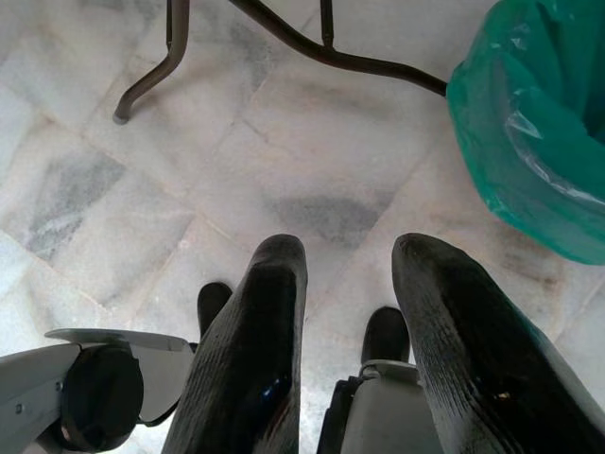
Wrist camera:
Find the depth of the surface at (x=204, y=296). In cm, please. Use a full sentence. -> From the lens, the surface at (x=204, y=296) is about 66.1 cm away.
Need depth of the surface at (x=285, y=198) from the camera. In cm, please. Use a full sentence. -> Seen from the camera, the surface at (x=285, y=198) lies at a depth of 67.7 cm.
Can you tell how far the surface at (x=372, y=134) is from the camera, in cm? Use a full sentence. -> From the lens, the surface at (x=372, y=134) is about 66.3 cm away.
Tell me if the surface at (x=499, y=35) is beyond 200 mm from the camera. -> yes
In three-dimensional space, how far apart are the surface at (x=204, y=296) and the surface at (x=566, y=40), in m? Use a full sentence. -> Taking depth into account, the surface at (x=204, y=296) and the surface at (x=566, y=40) are 0.603 m apart.
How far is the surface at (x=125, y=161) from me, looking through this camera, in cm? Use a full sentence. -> In camera coordinates, the surface at (x=125, y=161) has a depth of 74.6 cm.
